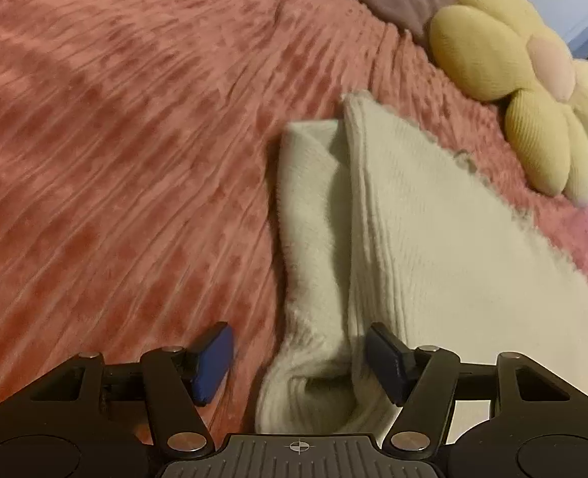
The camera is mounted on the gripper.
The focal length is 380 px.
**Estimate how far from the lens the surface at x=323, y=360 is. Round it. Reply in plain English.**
The depth is 15 cm.

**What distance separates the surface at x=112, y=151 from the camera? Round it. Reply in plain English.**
It's 16 cm away.

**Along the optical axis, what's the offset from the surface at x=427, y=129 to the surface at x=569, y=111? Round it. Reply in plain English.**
19 cm behind.

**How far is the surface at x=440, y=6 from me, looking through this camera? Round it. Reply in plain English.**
47 cm, roughly.

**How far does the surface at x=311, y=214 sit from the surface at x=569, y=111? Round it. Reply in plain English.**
~63 cm

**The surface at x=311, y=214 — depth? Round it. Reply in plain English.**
Around 20 cm.

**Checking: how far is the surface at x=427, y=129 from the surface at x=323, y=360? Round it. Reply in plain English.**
Best guess: 27 cm.

